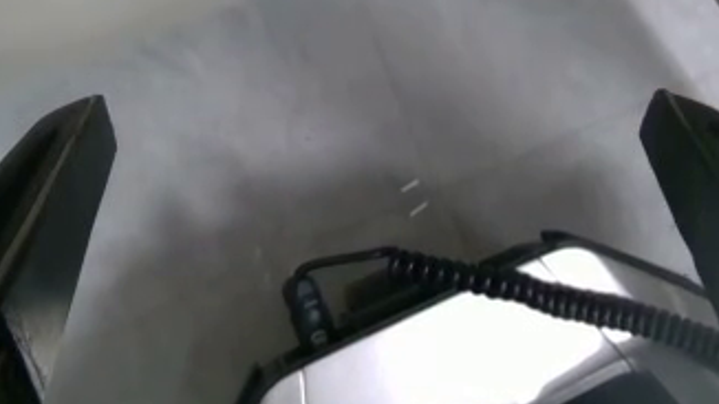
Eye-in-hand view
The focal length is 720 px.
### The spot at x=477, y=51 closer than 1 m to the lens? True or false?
true

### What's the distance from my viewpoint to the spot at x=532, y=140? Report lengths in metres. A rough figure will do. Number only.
0.73

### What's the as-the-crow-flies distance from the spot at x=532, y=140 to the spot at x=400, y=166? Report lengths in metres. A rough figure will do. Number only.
0.14

